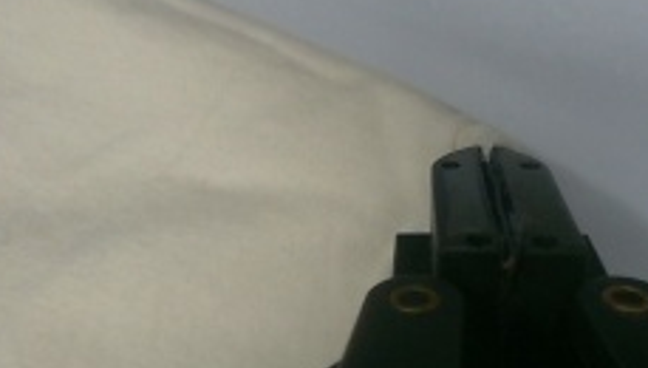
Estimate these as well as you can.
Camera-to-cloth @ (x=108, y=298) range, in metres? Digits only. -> 0.139
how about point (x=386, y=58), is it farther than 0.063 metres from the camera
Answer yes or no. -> yes
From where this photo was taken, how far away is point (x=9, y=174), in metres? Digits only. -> 0.155
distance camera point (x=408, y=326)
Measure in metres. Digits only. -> 0.069
